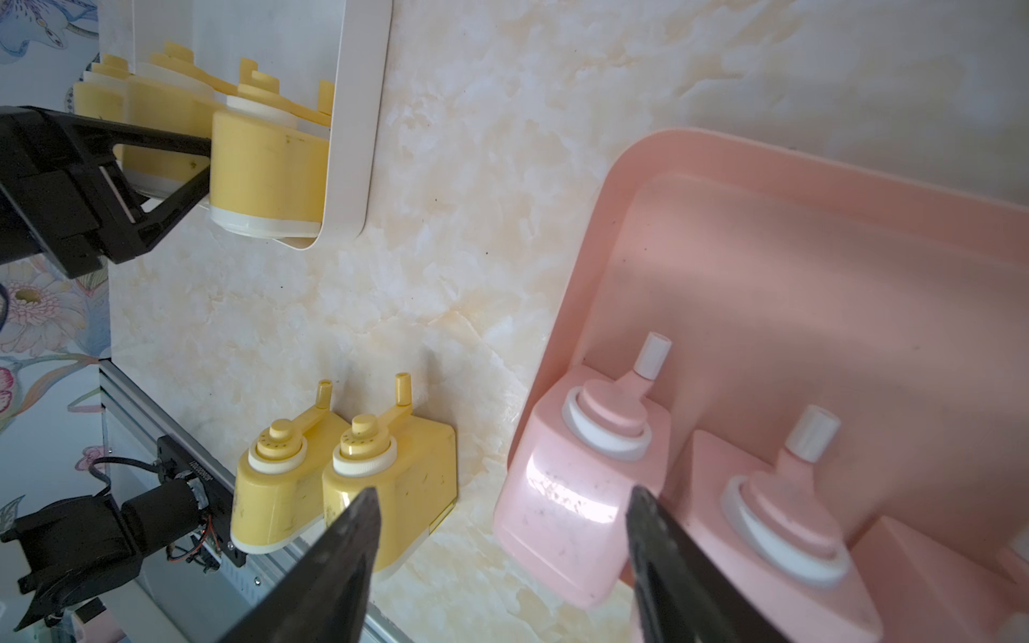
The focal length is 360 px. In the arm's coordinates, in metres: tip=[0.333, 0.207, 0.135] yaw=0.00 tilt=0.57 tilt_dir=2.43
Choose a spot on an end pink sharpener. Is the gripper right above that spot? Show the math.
End pink sharpener: at (580, 473)
Going straight down, the gripper lands at: (557, 442)
Gap right in the picture ≈ 0.008 m
Gap up in the picture ≈ -0.009 m
Picture right, in the arm's axes = (cos(yaw), sin(yaw)) = (cos(0.00), sin(0.00)) = (1.000, 0.000)
Picture up, in the arm's axes = (-sin(yaw), cos(yaw)) = (0.000, 1.000)
Move = gap right * picture right + gap up * picture up = 0.008 * (1.000, 0.000) + (-0.009) * (0.000, 1.000) = (0.008, -0.009) m
New position = tip + move = (0.333, 0.207) + (0.008, -0.009) = (0.341, 0.198) m
Distance to move = sqrt(0.008^2 + (-0.009)^2) = 0.012 m
Lined up (within 0.02 m)? 0.012 < 0.02, so yes
